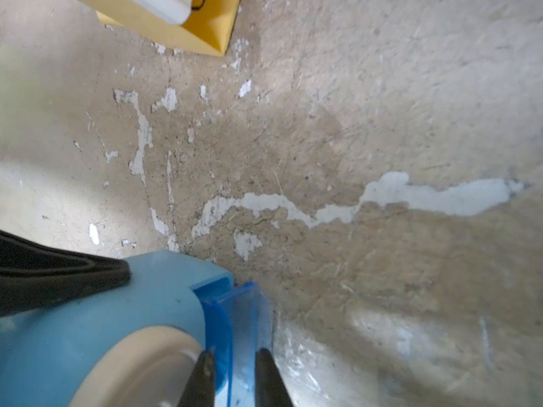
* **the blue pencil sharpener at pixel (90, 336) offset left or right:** left by 1.7 inches
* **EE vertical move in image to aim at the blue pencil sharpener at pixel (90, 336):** up
